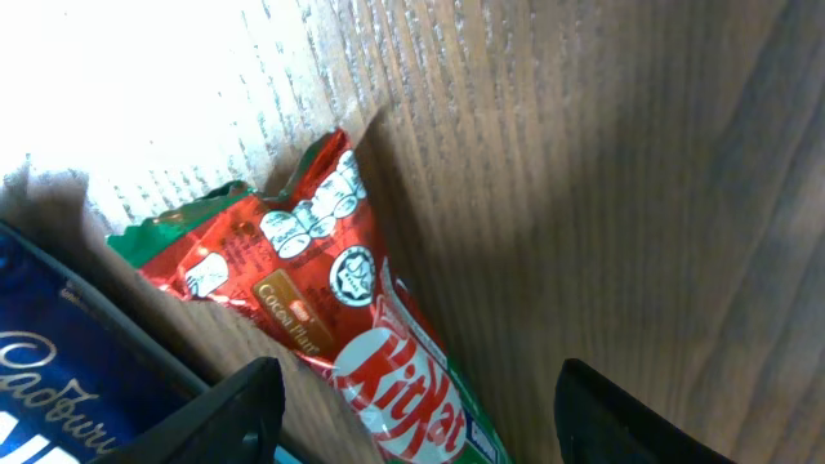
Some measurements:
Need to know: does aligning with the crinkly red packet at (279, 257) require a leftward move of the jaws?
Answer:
yes
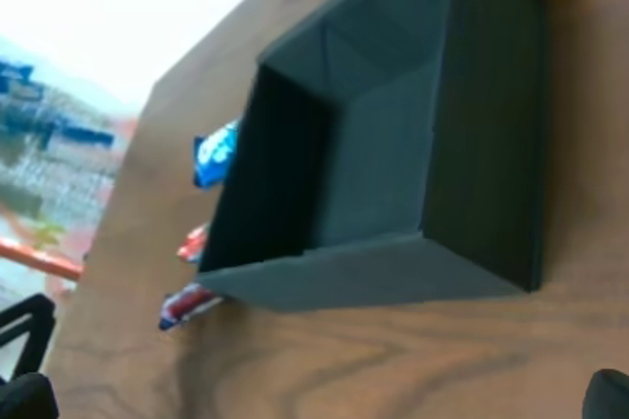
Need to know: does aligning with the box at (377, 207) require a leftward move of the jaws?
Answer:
no
